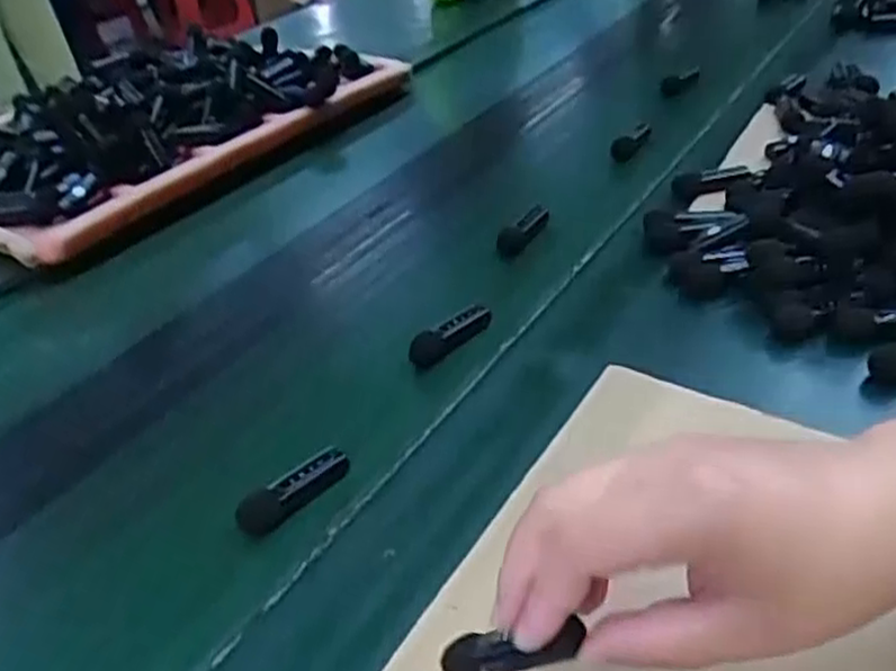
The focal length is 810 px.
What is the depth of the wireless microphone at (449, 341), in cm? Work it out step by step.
Edges: (410, 362), (487, 307)
Physical size across the line of sight ≈ 6.2 cm
Size in pixels = √((487 - 410)² + (362 - 307)²) = 95 px
Distance = focal length × physical size / size in pixels = 810 × 6.2 / 95 = 52.9 cm
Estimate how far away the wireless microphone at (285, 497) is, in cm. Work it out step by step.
Edges: (240, 528), (342, 451)
Physical size across the line of sight ≈ 6.7 cm
Size in pixels = √((342 - 240)² + (528 - 451)²) = 128 px
Distance = focal length × physical size / size in pixels = 810 × 6.7 / 128 = 42.4 cm
